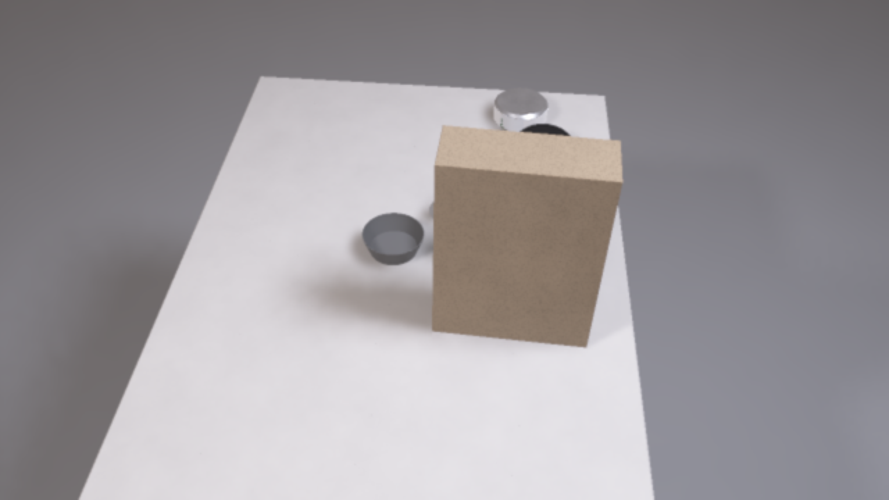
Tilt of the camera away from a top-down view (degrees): 46
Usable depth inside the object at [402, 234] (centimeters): 2.5
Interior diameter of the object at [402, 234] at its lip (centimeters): 8.0
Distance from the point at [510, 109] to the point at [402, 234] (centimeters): 30.4
